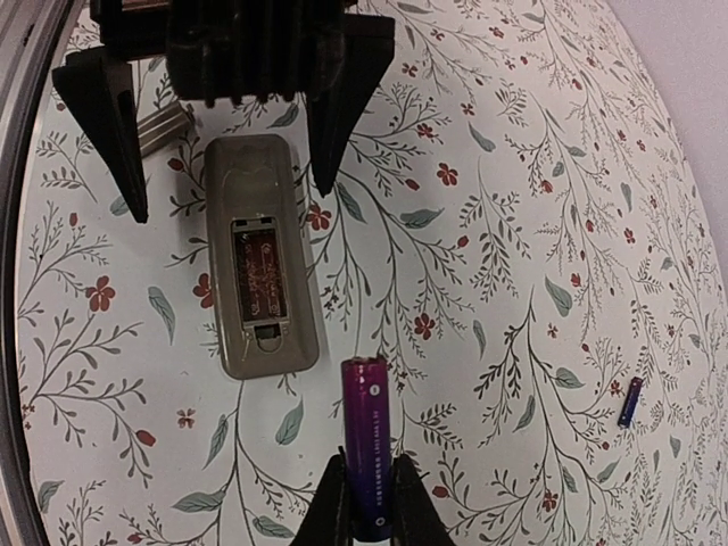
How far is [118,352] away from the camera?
172mm

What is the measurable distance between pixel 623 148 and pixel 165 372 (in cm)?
45.2

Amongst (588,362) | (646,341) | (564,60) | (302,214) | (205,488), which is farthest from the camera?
(564,60)

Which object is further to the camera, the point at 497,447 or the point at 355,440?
the point at 497,447

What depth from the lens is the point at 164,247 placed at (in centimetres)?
19.2

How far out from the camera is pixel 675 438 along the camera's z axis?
0.898ft

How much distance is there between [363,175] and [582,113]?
0.260m

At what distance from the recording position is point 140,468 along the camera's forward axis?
0.161 meters

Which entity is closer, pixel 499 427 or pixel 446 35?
pixel 499 427

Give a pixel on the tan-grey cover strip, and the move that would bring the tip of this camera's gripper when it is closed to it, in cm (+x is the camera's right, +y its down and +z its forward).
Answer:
(159, 127), offset (-12.5, -13.8, 10.7)

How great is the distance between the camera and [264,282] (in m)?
0.184

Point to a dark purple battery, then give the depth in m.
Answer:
(366, 432), 0.077 m

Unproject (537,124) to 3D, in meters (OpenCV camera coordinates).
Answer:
(0.150, -0.127, 0.300)

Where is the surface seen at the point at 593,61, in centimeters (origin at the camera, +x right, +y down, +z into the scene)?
(27.8, -25.5, 37.1)

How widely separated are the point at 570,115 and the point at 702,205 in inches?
10.77

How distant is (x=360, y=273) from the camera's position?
0.221m

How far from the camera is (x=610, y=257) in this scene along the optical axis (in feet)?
0.950

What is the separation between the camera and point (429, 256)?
23.6 cm

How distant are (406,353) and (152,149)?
0.192 m
